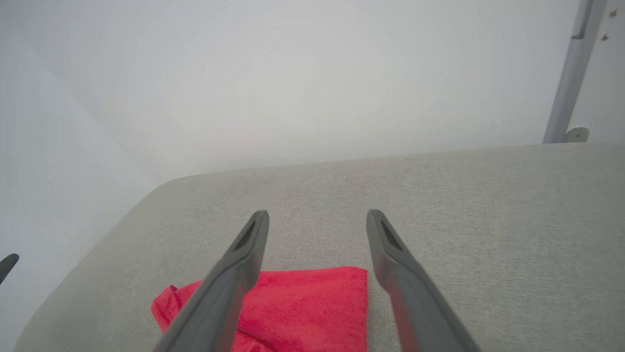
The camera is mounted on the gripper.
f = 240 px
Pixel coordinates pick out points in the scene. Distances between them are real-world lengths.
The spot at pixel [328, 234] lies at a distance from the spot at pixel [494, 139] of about 0.48 m.
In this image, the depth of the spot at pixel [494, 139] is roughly 0.54 m.
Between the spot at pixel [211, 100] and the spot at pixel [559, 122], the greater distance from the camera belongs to the spot at pixel [211, 100].
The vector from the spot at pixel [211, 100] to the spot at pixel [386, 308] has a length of 0.65 m.
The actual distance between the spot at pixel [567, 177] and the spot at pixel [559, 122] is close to 0.29 m.
